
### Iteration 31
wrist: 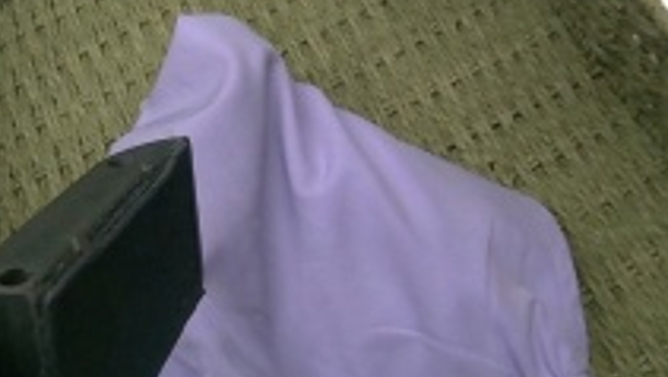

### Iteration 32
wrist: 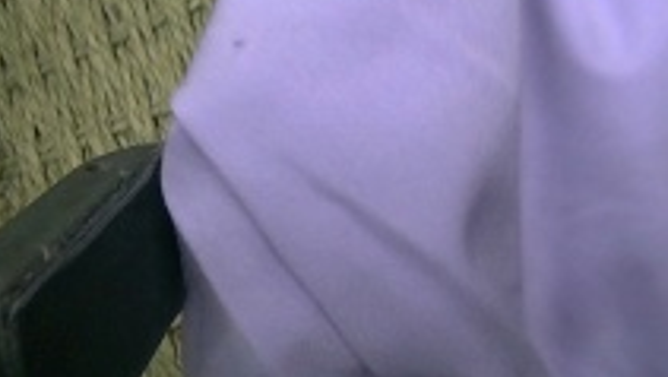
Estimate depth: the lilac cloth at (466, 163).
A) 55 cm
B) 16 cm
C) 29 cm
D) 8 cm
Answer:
D
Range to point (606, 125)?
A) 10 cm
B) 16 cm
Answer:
A
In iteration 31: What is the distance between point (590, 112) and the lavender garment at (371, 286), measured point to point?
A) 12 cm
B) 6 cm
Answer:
A
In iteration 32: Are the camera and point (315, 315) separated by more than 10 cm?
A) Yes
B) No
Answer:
B
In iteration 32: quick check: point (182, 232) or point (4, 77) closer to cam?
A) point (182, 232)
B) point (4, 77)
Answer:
A
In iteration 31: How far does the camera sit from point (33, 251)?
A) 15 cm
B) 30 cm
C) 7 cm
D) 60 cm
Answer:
C
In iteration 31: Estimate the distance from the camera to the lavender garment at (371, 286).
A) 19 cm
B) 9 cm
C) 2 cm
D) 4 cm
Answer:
A
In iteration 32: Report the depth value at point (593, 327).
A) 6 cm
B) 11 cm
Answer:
B
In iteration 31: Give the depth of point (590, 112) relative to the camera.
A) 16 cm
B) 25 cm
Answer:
B
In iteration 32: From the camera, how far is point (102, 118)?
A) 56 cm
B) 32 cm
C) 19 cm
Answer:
C
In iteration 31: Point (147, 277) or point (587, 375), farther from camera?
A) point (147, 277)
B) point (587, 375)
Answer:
B
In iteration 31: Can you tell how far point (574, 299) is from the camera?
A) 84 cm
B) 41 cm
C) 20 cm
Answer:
C
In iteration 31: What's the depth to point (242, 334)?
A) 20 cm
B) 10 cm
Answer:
A
